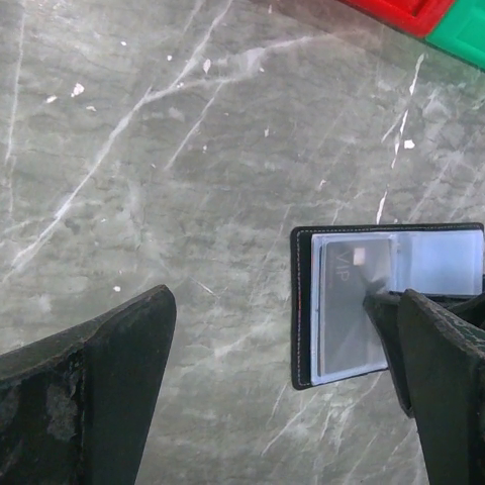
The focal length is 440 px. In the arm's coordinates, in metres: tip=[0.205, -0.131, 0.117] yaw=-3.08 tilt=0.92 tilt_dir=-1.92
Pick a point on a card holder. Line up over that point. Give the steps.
Card holder: pixel (355, 262)
Spot straight below the gripper: (200, 262)
Error right in the image ≈ 0.101 m
Error up in the image ≈ -0.003 m
Image right, in the arm's axes = (cos(yaw), sin(yaw)) = (cos(-3.08), sin(-3.08)) = (-0.998, -0.062)
Image up, in the arm's axes = (-sin(yaw), cos(yaw)) = (0.062, -0.998)
Move = error right × image right + error up × image up = 0.101 × (-0.998, -0.062) + (-0.003) × (0.062, -0.998) = (-0.101, -0.003) m
New position = tip + move = (0.205, -0.131) + (-0.101, -0.003) = (0.104, -0.134) m
Distance to move = √((-0.101)² + (-0.003)²) = 0.101 m
Lined up already (within 0.02 m)? 0.101 ≥ 0.02, so no
